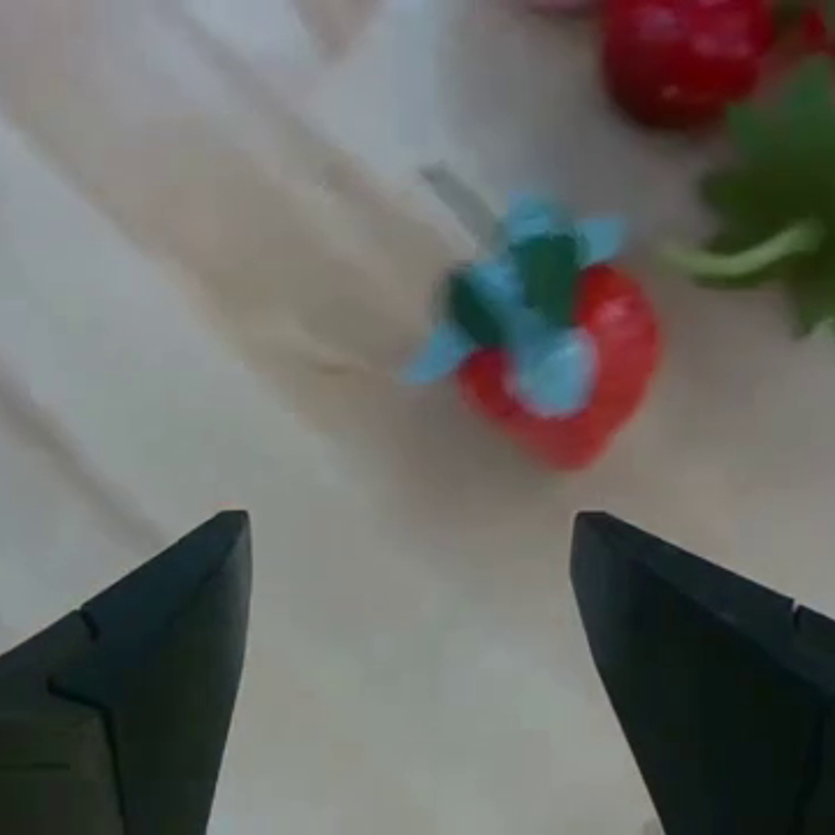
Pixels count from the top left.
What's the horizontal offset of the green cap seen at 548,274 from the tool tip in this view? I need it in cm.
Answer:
right: 1.5 cm
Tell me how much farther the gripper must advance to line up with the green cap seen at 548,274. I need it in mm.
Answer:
7 mm
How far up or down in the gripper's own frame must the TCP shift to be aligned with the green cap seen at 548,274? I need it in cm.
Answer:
up: 3.8 cm
